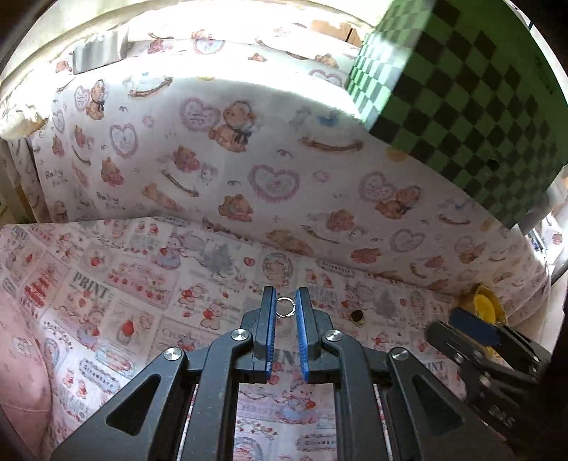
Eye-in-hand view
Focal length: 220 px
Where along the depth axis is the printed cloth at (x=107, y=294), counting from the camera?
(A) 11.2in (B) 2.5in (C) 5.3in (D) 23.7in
(C) 5.3in
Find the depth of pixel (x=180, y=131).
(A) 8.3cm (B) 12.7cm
(B) 12.7cm
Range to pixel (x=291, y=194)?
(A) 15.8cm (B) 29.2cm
(A) 15.8cm
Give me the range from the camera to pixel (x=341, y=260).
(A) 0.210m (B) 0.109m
(A) 0.210m
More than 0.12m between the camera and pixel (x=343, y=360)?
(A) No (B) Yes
(A) No
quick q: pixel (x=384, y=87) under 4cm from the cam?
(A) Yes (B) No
(B) No
